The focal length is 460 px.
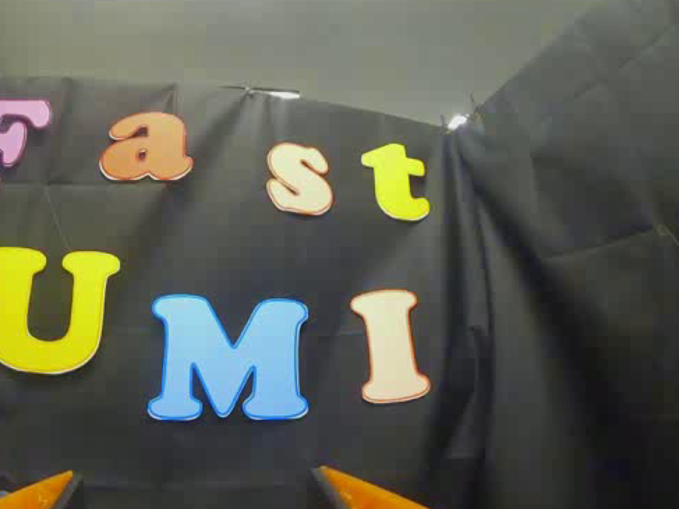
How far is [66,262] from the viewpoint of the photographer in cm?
90.2

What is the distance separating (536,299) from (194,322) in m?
0.78

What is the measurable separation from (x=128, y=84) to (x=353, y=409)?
1186mm

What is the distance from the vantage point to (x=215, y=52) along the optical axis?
235.4 cm

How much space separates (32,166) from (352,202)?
2.777 feet

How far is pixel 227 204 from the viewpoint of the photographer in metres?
1.10

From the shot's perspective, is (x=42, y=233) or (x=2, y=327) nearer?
(x=2, y=327)

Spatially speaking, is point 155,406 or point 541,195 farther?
point 541,195

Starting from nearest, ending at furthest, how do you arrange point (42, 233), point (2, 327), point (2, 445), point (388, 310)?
point (2, 445) → point (2, 327) → point (42, 233) → point (388, 310)

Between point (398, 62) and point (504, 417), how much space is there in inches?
91.29

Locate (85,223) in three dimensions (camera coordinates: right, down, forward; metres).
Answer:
(-0.585, -0.095, 0.952)

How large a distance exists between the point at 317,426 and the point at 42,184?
3.106ft

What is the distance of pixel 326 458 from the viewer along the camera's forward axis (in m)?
0.96

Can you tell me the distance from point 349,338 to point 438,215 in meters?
0.48

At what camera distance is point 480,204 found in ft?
4.01

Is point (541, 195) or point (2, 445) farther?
point (541, 195)

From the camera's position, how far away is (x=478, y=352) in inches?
42.61

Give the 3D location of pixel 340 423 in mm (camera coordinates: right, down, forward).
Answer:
(22, 440, 998)

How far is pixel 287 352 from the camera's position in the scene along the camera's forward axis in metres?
1.01

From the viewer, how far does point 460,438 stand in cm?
101.5

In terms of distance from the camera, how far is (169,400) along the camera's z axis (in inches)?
34.47

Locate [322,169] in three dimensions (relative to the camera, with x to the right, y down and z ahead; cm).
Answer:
(-3.7, -26.6, 124.2)

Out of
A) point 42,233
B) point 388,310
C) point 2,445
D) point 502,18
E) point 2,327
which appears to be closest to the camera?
point 2,445
